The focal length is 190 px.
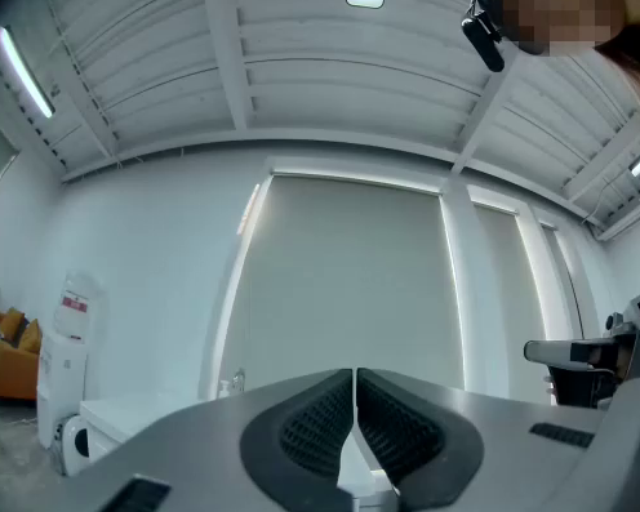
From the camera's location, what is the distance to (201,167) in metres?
1.79

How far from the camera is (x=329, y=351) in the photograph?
1.14m

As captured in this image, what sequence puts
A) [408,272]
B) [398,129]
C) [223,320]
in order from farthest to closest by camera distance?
[398,129], [408,272], [223,320]

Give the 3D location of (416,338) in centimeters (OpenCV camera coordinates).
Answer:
(64.5, 56.3, 114.3)

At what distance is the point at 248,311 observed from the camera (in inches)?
50.44

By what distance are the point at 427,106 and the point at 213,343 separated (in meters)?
2.50

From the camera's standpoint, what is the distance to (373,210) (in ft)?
5.49

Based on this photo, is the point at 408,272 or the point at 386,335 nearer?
the point at 386,335

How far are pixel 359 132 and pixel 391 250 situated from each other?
1109mm

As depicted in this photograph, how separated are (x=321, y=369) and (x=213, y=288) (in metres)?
0.85

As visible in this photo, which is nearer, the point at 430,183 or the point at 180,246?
the point at 180,246

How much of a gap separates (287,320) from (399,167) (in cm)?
165.8

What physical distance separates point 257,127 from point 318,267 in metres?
1.44

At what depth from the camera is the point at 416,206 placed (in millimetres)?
1702

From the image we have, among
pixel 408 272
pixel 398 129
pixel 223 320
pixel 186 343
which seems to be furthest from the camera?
pixel 398 129

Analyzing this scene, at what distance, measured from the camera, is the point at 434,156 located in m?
1.59

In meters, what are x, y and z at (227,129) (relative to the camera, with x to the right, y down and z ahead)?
(-0.915, -1.217, 1.695)

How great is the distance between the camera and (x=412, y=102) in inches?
54.81

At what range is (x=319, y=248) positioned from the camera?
1.50 metres

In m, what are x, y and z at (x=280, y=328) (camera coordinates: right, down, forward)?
(-0.265, 0.465, 1.222)

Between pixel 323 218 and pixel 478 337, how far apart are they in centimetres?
149.9

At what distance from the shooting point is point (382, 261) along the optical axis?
143.3 centimetres

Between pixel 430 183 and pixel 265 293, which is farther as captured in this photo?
pixel 430 183
